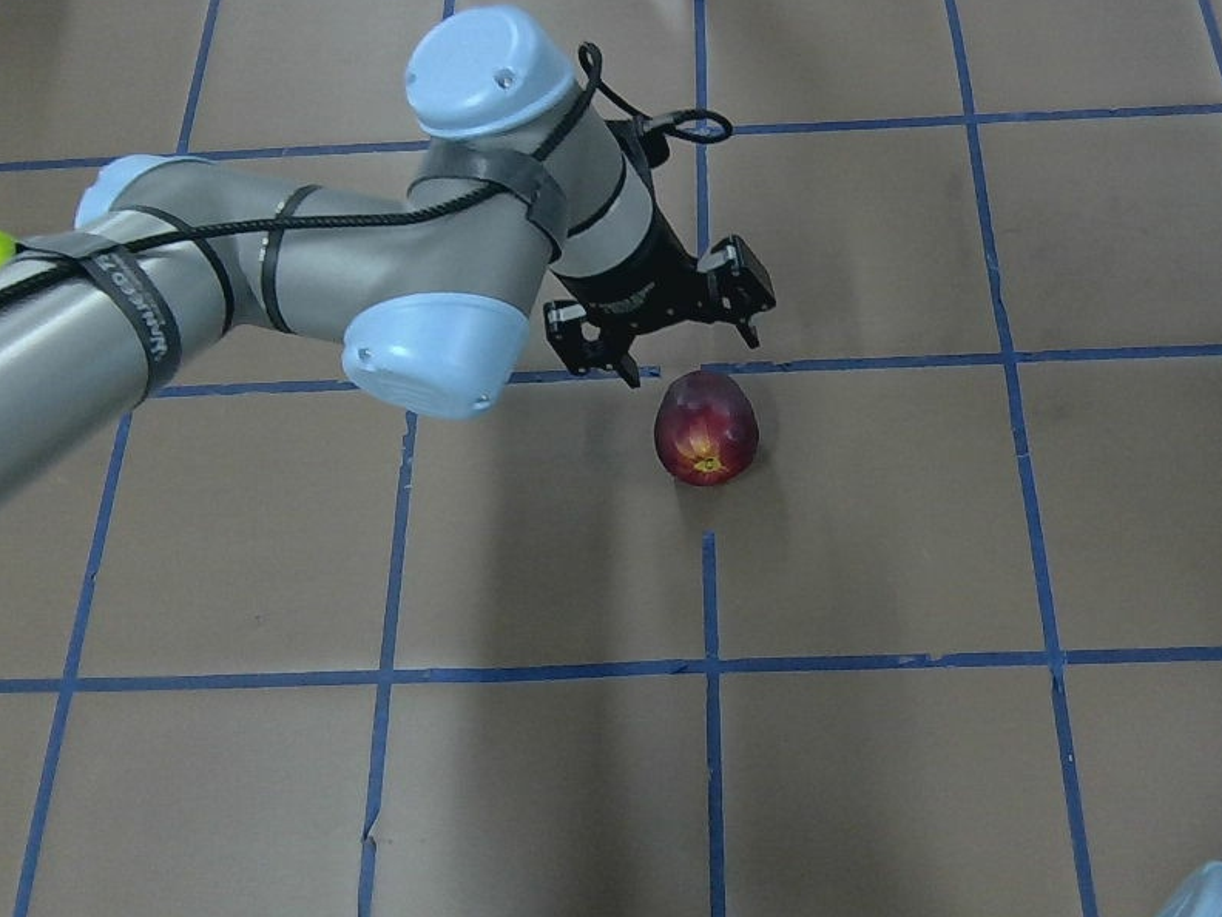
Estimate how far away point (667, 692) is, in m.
0.778
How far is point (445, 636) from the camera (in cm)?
80.2
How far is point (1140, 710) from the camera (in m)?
0.755
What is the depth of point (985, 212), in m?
0.934
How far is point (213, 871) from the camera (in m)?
0.746
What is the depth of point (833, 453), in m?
0.850
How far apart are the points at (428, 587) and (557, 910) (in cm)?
24.8
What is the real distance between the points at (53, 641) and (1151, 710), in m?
0.810
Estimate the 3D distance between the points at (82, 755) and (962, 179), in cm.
83.0
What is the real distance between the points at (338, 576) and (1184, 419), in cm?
66.7
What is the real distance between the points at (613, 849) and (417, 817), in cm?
14.0
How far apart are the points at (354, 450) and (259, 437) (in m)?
0.079
